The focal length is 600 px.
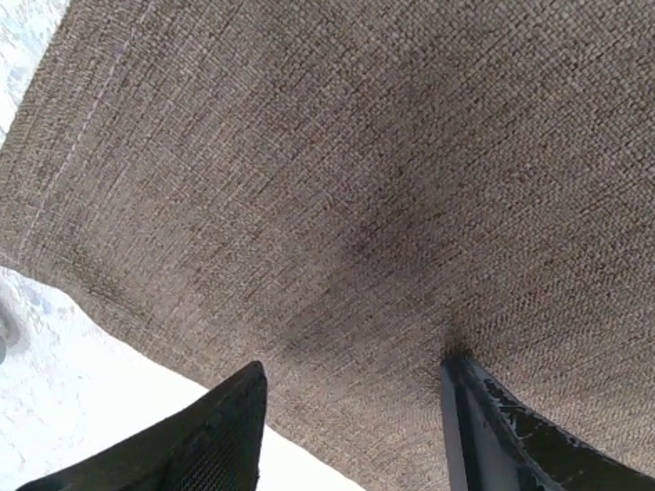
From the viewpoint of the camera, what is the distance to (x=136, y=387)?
0.633ft

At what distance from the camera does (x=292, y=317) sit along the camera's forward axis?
0.150 metres

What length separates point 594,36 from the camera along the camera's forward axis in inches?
3.57

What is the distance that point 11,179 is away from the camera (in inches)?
5.68

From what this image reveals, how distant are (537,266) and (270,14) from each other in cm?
7.0

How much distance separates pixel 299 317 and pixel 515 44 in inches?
3.26

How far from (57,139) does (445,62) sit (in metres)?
0.084

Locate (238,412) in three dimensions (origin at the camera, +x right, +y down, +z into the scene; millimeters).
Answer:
(-16, 32, 114)

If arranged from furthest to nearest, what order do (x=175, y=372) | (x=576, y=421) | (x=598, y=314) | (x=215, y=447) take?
(x=175, y=372) > (x=576, y=421) > (x=598, y=314) > (x=215, y=447)

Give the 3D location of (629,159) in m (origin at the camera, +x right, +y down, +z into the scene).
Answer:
(0.053, -0.015, 0.100)

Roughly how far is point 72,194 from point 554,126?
0.105 metres

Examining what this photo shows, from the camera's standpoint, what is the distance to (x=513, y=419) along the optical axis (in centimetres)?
9.8

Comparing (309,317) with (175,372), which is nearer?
(309,317)

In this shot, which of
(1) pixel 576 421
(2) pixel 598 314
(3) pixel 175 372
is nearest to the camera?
(2) pixel 598 314

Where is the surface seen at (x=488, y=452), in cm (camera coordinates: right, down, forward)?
(2.6, 3.4, 9.4)

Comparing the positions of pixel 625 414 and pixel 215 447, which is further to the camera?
pixel 625 414

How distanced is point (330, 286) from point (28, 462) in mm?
183

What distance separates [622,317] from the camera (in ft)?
0.394

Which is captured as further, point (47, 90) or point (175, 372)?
point (175, 372)

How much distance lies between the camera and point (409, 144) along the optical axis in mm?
112

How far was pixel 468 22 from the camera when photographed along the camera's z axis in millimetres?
95

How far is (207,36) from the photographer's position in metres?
0.111

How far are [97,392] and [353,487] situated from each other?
90mm
